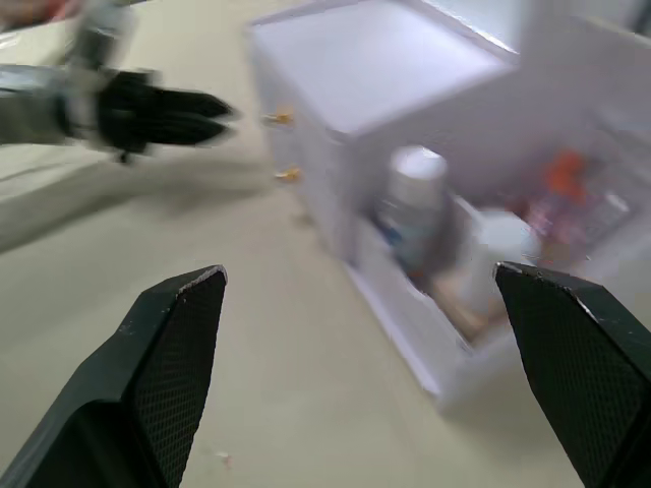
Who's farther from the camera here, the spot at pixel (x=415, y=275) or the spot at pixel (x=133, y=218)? The spot at pixel (x=133, y=218).
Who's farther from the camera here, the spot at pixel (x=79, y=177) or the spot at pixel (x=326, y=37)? The spot at pixel (x=79, y=177).
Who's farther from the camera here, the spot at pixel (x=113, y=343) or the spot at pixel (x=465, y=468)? The spot at pixel (x=465, y=468).
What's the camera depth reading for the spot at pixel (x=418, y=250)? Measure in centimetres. About 21.4 centimeters.
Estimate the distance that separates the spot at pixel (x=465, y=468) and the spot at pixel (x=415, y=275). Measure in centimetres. About 10.5 centimeters.
